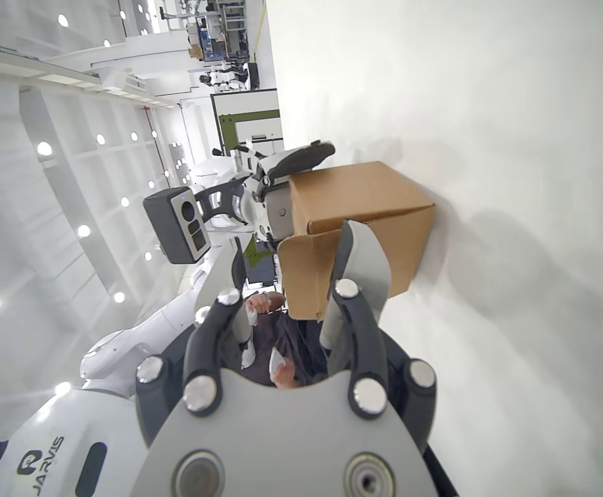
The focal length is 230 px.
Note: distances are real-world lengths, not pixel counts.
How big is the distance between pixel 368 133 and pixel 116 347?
62.5 centimetres

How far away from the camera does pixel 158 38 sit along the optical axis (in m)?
4.265

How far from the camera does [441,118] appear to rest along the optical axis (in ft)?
0.399

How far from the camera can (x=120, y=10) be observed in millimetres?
4315

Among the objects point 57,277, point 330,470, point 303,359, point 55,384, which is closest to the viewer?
point 330,470

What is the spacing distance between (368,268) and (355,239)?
0.048ft

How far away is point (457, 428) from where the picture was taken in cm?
15.6

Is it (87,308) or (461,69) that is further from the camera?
(87,308)

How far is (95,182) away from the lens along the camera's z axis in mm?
4614

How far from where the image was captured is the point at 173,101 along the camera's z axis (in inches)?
237.47

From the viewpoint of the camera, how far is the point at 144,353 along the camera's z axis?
1.639 ft

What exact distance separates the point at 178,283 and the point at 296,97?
22.276 feet

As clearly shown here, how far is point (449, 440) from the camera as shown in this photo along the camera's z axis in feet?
0.547

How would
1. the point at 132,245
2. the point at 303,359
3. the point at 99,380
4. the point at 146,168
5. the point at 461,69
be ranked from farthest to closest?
1. the point at 146,168
2. the point at 132,245
3. the point at 303,359
4. the point at 99,380
5. the point at 461,69

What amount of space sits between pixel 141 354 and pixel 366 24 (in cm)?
67.9

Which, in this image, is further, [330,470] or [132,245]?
[132,245]

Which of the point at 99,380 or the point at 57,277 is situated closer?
the point at 99,380

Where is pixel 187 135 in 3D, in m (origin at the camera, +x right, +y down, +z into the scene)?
(-3.018, -2.928, 6.343)

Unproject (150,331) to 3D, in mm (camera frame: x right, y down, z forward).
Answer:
(-333, 218, 512)

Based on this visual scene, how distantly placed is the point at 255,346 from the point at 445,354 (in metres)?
0.810

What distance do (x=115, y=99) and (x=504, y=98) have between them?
25.038 feet

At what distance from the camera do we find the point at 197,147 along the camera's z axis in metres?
6.398

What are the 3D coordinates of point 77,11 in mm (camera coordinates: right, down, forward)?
(-4223, -4471, 3763)
